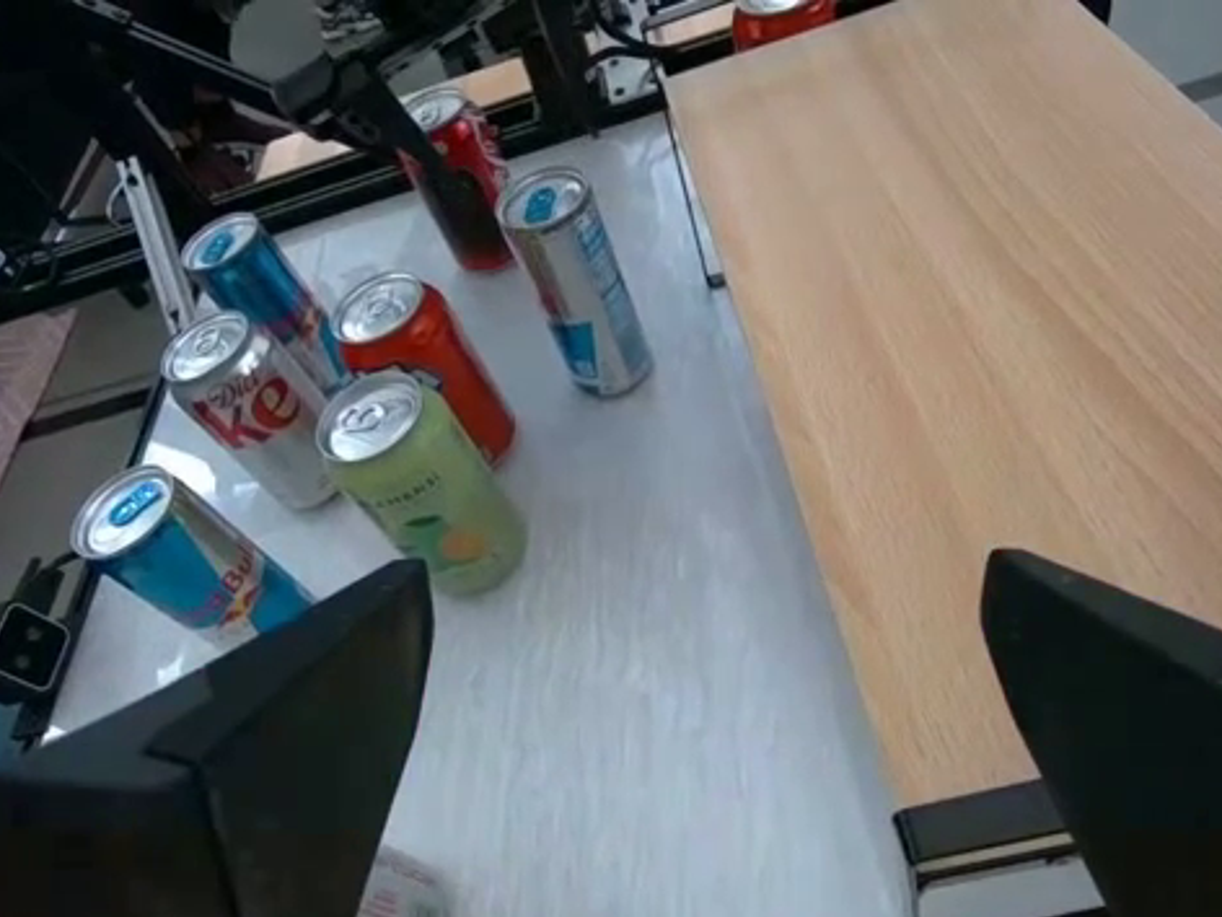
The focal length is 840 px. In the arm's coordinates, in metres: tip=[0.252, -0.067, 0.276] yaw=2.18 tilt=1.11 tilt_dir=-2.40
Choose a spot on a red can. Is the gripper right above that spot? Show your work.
Red can: at (397, 325)
Spot straight below the gripper: (815, 901)
Error right in the image ~ -0.173 m
Error up in the image ~ 0.285 m
Image right, in the arm's axes = (cos(yaw), sin(yaw)) = (cos(2.18), sin(2.18)) = (-0.572, 0.820)
Image up, in the arm's axes = (-sin(yaw), cos(yaw)) = (-0.820, -0.572)
Move = error right * image right + error up * image up = -0.173 * (-0.572, 0.820) + 0.285 * (-0.820, -0.572) = (-0.135, -0.305) m
New position = tip + move = (0.252, -0.067) + (-0.135, -0.305) = (0.117, -0.372) m
Length of the move = sqrt((-0.135)**2 + (-0.305)**2) = 0.334 m
Lined up (within 0.02 m)? 0.334 >= 0.02, so no
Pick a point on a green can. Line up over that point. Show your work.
Green can: at (407, 467)
Spot straight below the gripper: (815, 901)
Error right in the image ~ -0.161 m
Error up in the image ~ 0.201 m
Image right, in the arm's axes = (cos(yaw), sin(yaw)) = (cos(2.18), sin(2.18)) = (-0.572, 0.820)
Image up, in the arm's axes = (-sin(yaw), cos(yaw)) = (-0.820, -0.572)
Move = error right * image right + error up * image up = -0.161 * (-0.572, 0.820) + 0.201 * (-0.820, -0.572) = (-0.073, -0.247) m
New position = tip + move = (0.252, -0.067) + (-0.073, -0.247) = (0.179, -0.314) m
Length of the move = sqrt((-0.073)**2 + (-0.247)**2) = 0.258 m
Lined up before the move (within 0.02 m)? 0.258 >= 0.02, so no
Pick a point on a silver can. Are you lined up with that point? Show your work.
Silver can: at (544, 208)
Spot straight below the gripper: (815, 901)
Error right in the image ~ -0.089 m
Error up in the image ~ 0.333 m
Image right, in the arm's axes = (cos(yaw), sin(yaw)) = (cos(2.18), sin(2.18)) = (-0.572, 0.820)
Image up, in the arm's axes = (-sin(yaw), cos(yaw)) = (-0.820, -0.572)
Move = error right * image right + error up * image up = -0.089 * (-0.572, 0.820) + 0.333 * (-0.820, -0.572) = (-0.222, -0.263) m
New position = tip + move = (0.252, -0.067) + (-0.222, -0.263) = (0.030, -0.330) m
Length of the move = sqrt((-0.222)**2 + (-0.263)**2) = 0.344 m
Lined up (within 0.02 m)? 0.344 >= 0.02, so no
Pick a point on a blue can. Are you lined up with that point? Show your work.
Blue can: at (148, 532)
Spot straight below the gripper: (815, 901)
Error right in the image ~ -0.272 m
Error up in the image ~ 0.171 m
Image right, in the arm's axes = (cos(yaw), sin(yaw)) = (cos(2.18), sin(2.18)) = (-0.572, 0.820)
Image up, in the arm's axes = (-sin(yaw), cos(yaw)) = (-0.820, -0.572)
Move = error right * image right + error up * image up = -0.272 * (-0.572, 0.820) + 0.171 * (-0.820, -0.572) = (0.015, -0.321) m
New position = tip + move = (0.252, -0.067) + (0.015, -0.321) = (0.267, -0.388) m
Length of the move = sqrt(0.015**2 + (-0.321)**2) = 0.321 m
Lined up (within 0.02 m)? 0.321 >= 0.02, so no
